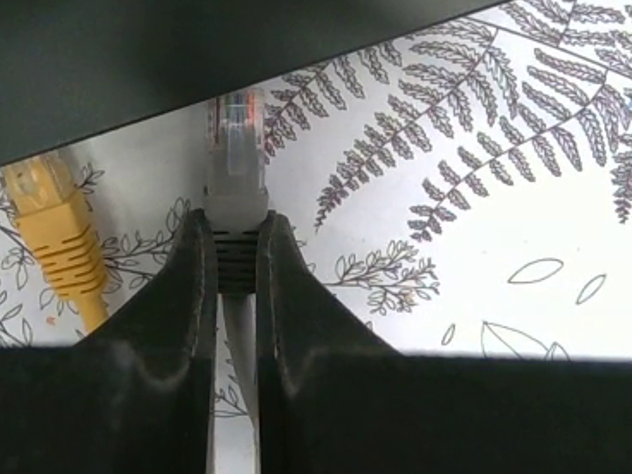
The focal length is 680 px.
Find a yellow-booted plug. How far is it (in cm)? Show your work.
Position in the image: (54, 215)
Endpoints: (33, 254), (93, 232)
Size in the image = √((93 − 33)² + (254 − 232)²) = 64 px
Physical size ≈ 1.3 cm
Distance = focal length × physical size / size in the image = 680 × 1.3 / 64 = 13.8 cm
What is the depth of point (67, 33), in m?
0.119
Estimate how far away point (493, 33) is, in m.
0.140
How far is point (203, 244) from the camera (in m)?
0.121
